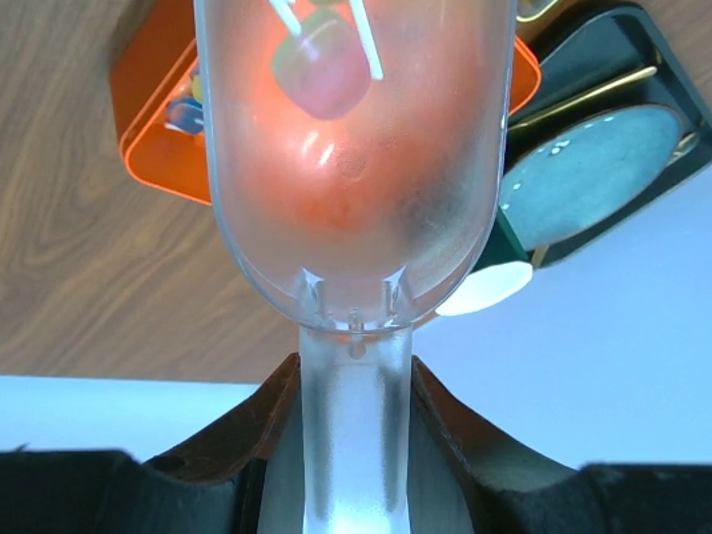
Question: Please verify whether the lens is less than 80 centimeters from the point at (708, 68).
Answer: Yes

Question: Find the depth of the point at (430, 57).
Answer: 10.0 centimeters

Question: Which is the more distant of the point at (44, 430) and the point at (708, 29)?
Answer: The point at (44, 430)

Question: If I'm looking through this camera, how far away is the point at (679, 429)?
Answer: 54.9 centimeters

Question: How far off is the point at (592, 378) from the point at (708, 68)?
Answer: 34.8 centimeters

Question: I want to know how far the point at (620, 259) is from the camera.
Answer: 62.6 centimeters

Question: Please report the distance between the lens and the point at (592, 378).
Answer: 61.7 centimeters

